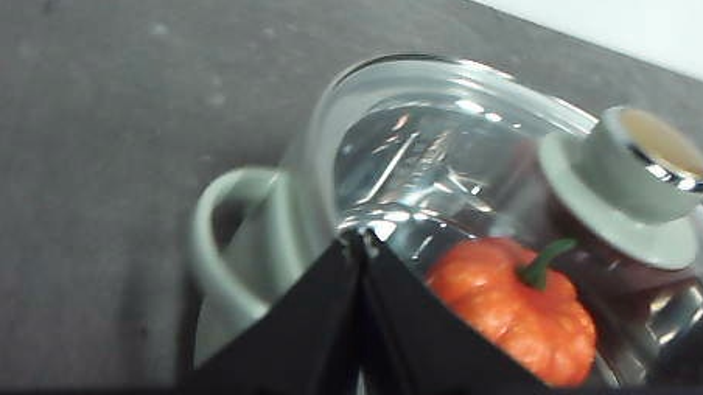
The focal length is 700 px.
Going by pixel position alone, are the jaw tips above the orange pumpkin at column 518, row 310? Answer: yes
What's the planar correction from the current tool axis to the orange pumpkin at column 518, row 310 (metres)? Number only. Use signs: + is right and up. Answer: [0.067, -0.110]
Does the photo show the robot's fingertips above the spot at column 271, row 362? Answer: yes
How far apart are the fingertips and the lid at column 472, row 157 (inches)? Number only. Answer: 10.1
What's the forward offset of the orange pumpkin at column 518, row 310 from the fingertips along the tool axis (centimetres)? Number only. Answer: 13.2
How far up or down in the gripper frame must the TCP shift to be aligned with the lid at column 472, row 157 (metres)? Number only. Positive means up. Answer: -0.086
